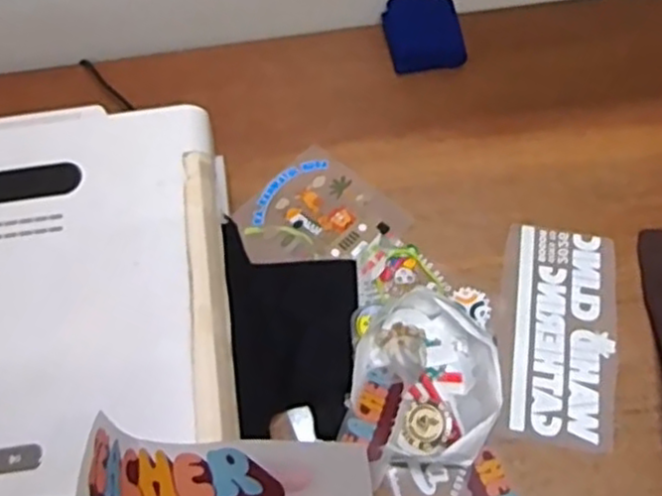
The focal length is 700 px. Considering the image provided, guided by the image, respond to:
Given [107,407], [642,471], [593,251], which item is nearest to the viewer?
[107,407]

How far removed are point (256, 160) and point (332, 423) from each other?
40.0cm

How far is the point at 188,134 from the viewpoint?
2.624 feet

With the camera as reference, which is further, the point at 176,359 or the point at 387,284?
the point at 387,284

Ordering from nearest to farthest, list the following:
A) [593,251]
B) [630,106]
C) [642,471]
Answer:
1. [642,471]
2. [593,251]
3. [630,106]

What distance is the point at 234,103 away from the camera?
1.05 m

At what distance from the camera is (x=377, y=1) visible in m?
1.08

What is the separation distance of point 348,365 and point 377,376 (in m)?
0.04

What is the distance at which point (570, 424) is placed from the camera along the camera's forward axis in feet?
2.70

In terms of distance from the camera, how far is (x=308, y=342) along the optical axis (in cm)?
84.5

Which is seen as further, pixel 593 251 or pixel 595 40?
pixel 595 40

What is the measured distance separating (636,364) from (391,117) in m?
0.47

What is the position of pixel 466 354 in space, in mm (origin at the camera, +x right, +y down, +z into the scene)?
(163, 128, 842)

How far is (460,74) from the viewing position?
104.9 cm

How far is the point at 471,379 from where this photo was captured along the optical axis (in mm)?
829

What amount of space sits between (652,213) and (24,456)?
2.665 feet

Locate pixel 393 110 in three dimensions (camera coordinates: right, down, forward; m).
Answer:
(0.092, -0.204, 1.036)

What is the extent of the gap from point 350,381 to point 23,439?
357 millimetres

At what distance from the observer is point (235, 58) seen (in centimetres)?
109.2

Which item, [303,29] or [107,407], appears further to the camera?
[303,29]

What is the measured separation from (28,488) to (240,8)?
75.2 cm

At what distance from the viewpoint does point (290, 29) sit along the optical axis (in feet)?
3.64

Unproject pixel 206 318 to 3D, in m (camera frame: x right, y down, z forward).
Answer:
(-0.127, 0.073, 0.708)
